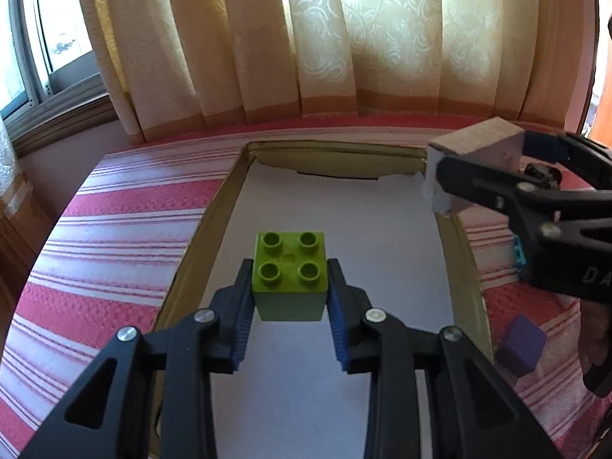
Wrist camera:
<question>How much is the width of the lime-green brick in mm?</question>
<answer>31 millimetres</answer>
<question>If I drew a straight line from the red-and-white striped cloth at [126, 216] to the shallow gold tin tray at [208, 232], how long would it be in mm?</question>
<answer>158 millimetres</answer>
<question>Tell me how far into the scene the shallow gold tin tray sits, measured from the camera. In mm, please.</question>
<answer>198 millimetres</answer>
